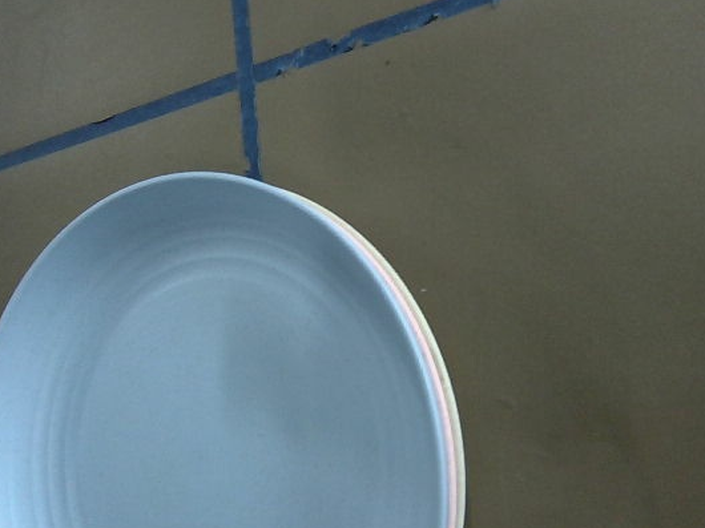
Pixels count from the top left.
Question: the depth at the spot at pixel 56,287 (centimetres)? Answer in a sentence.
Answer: The distance between the lens and the spot at pixel 56,287 is 29 centimetres.

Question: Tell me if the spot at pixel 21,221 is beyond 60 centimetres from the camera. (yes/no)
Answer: no

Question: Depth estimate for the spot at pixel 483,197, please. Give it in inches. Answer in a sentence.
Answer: The spot at pixel 483,197 sits 10 inches from the camera.

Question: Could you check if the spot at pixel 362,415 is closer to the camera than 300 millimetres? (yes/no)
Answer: yes

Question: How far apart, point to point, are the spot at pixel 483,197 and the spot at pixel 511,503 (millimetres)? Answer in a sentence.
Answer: The distance of the spot at pixel 483,197 from the spot at pixel 511,503 is about 118 millimetres.

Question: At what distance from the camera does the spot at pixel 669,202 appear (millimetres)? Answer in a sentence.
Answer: The estimated depth of the spot at pixel 669,202 from the camera is 217 millimetres.

